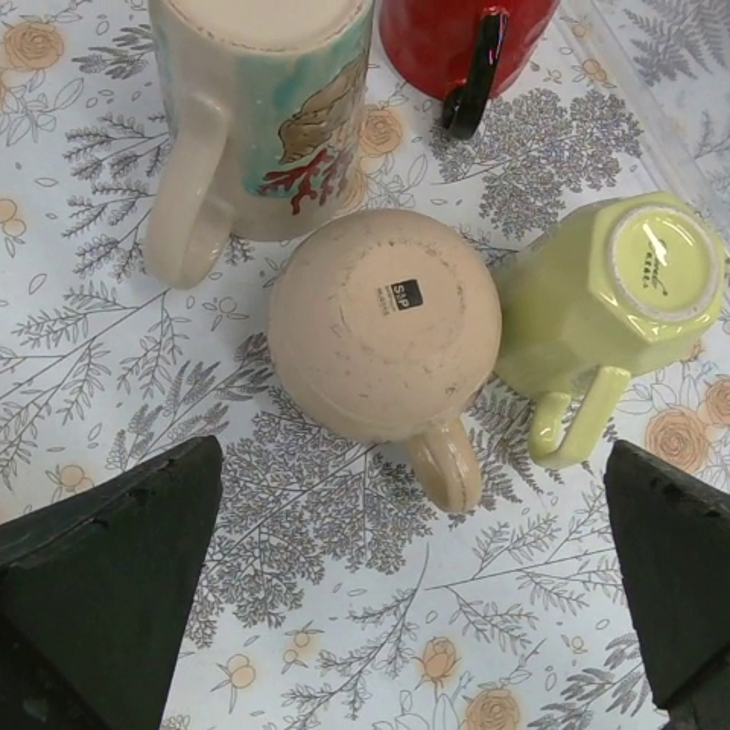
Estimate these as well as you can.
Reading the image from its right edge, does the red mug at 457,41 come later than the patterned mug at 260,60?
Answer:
no
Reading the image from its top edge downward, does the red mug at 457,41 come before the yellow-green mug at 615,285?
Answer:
yes
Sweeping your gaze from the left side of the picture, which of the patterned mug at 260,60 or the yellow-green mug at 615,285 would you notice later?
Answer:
the yellow-green mug
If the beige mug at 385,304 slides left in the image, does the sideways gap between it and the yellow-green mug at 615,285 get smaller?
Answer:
no
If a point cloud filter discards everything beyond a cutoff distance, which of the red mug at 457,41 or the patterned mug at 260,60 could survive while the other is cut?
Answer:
the patterned mug
